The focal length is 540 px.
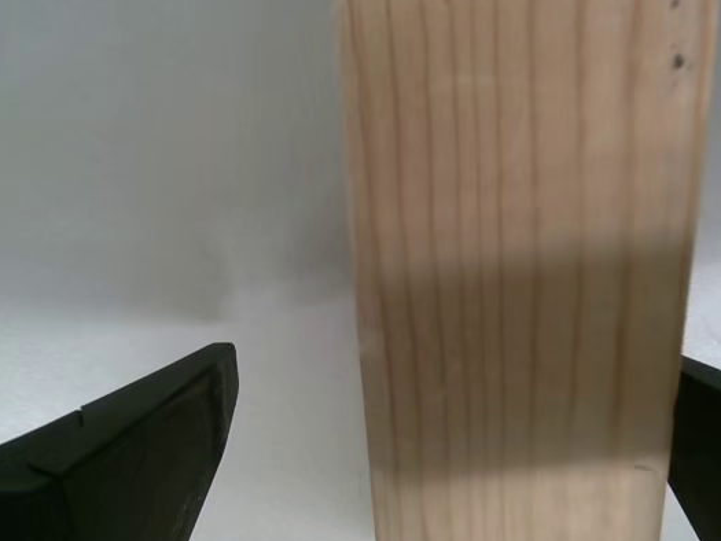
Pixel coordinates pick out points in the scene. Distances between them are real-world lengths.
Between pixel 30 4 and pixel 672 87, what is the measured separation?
11.8 centimetres

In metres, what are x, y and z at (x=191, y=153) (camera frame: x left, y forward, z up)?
(0.036, 0.117, 0.025)

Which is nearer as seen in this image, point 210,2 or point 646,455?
point 646,455

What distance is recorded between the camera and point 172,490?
0.081m

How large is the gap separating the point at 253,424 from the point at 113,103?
0.080 metres

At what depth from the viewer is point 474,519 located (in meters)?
0.064

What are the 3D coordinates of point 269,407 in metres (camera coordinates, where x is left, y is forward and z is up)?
(0.022, 0.132, -0.034)

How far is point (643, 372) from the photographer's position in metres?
0.058

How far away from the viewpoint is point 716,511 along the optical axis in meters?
0.079

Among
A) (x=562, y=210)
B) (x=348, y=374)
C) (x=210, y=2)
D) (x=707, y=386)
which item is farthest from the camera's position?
(x=348, y=374)

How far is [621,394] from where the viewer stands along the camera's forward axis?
0.192ft

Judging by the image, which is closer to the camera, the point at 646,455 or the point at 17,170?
the point at 646,455

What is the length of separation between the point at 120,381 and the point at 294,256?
54mm

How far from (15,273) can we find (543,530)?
0.123m

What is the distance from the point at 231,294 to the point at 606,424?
0.288 feet

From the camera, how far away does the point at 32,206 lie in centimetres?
12.1

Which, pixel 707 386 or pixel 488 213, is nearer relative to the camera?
pixel 488 213

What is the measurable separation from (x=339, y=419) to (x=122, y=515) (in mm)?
68

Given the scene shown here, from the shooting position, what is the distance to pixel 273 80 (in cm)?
11.2

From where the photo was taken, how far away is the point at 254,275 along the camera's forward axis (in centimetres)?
12.3

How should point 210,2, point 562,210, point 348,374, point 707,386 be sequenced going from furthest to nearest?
point 348,374
point 210,2
point 707,386
point 562,210

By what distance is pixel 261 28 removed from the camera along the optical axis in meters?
0.109

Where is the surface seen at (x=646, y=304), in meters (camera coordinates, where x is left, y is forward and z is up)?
(-0.030, 0.056, -0.004)
